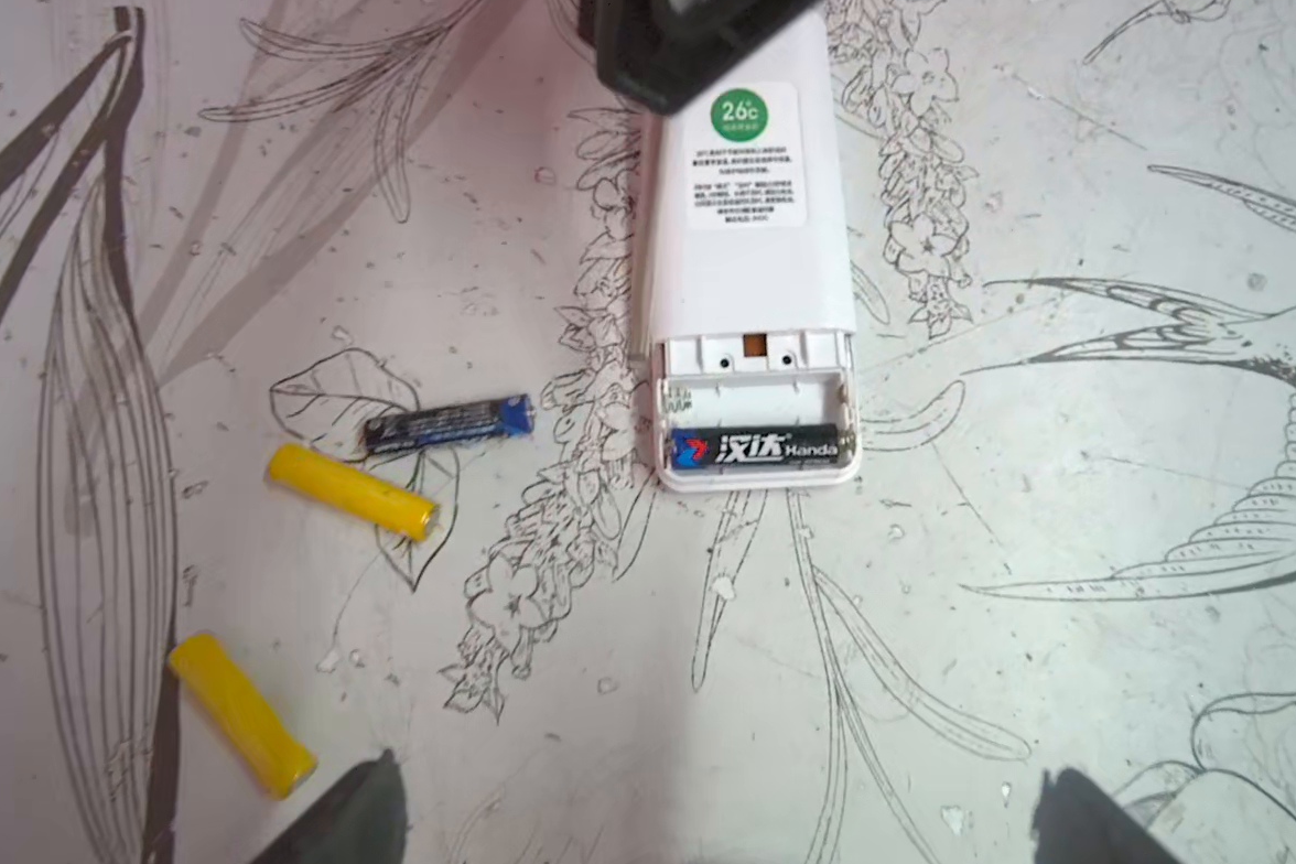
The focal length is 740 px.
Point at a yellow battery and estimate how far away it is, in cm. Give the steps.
Pixel: (222, 687)
Edge pixels: (182, 643), (298, 783)
Size in pixels = sqrt((298 - 182)^2 + (783 - 643)^2) = 182 px
Actual size ≈ 4.3 cm
Distance = focal length * actual size / size in pixels = 740 * 4.3 / 182 = 17.5 cm
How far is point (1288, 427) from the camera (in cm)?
20.2
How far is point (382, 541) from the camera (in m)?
0.195
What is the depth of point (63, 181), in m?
0.218
